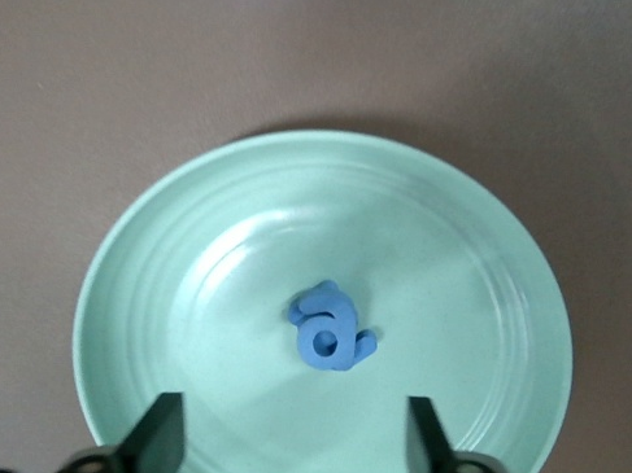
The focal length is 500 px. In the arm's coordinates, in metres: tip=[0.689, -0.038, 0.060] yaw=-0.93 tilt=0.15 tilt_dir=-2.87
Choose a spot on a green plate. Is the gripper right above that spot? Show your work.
Green plate: pixel (295, 461)
Going straight down, the gripper lands at: (307, 369)
Gap right in the picture ~ -0.009 m
Gap up in the picture ~ -0.056 m
Picture right, in the arm's axes = (cos(yaw), sin(yaw)) = (cos(-0.93), sin(-0.93)) = (0.598, -0.802)
Picture up, in the arm's axes = (-sin(yaw), cos(yaw)) = (0.802, 0.598)
Move = gap right * picture right + gap up * picture up = -0.009 * (0.598, -0.802) + (-0.056) * (0.802, 0.598) = (-0.050, -0.026) m
Target = tip + move = (0.689, -0.038) + (-0.050, -0.026) = (0.639, -0.064) m
Distance to move = sqrt((-0.050)**2 + (-0.026)**2) = 0.056 m
Lined up (within 0.02 m)? 0.056 >= 0.02, so no
